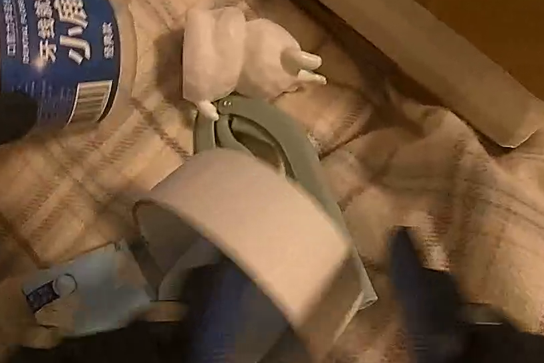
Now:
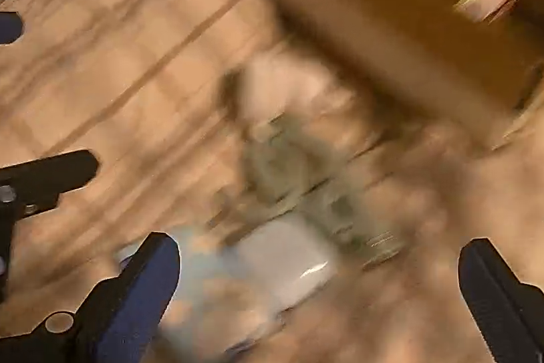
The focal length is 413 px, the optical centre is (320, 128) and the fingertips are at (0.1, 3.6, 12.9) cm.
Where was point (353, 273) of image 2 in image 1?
[322, 324]
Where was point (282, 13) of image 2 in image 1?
out of view
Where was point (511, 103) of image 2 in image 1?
out of view
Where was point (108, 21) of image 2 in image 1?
out of view
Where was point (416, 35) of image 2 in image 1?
out of view
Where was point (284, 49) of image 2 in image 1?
[249, 6]
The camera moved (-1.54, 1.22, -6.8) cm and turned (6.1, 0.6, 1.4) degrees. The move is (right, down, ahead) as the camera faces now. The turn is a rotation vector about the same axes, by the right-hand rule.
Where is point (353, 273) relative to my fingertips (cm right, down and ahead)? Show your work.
In image 1: (322, 324)
Lens distortion: noticeable, but triangulation still works here
Corrected for the turn = (322, 324) rotated by (-6.1, -0.6, -1.4) degrees = (323, 381)
Parallax in y = 381 − 273 = 108 px
Pixels from centre = 381 − 128 = 253 px
Depth = (focal length × move down − pixels from centre × move ahead) ÷ parallax = (413 × 1.22 − 253 × (-6.8)) ÷ 108 = (503.86 − (-1720.4)) ÷ 108 = 2224.26 ÷ 108 = 20.6 cm
Right of the camera ≈ 1.7 cm
Down from the camera ≈ 7.6 cm
Offset = (right, down, depth) − fingertips = (1.7, 7.6, 20.6) − (0.1, 3.6, 12.9) = (1.6, 4.0, 7.7) cm
Would closing now pinch that exact spot? no
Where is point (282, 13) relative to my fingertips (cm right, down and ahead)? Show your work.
In image 1: out of view, so can't triangulate
Estimated depth ≈ 34.4 cm
Right of the camera ≈ -3.3 cm
Down from the camera ≈ -9.9 cm
Offset = (right, down, depth) − fingertips = (-3.3, -9.9, 34.4) − (0.1, 3.6, 12.9) = (-3.4, -13.5, 21.5) cm
Would closing now pinch that exact spot? no
